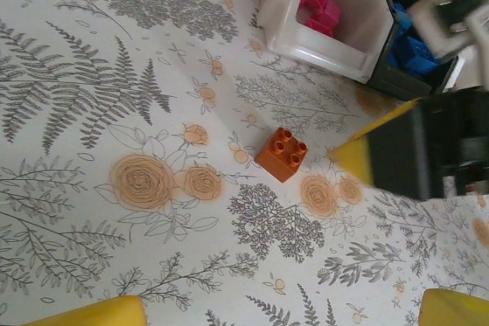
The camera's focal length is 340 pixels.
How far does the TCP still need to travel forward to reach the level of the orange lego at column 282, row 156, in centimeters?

18.3

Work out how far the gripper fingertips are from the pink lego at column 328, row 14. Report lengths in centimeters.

36.8

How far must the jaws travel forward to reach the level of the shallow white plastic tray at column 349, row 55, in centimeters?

30.4

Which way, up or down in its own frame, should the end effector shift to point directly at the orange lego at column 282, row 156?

down

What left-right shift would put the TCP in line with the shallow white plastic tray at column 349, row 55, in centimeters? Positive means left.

-7.3

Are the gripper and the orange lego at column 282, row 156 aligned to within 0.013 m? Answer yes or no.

no

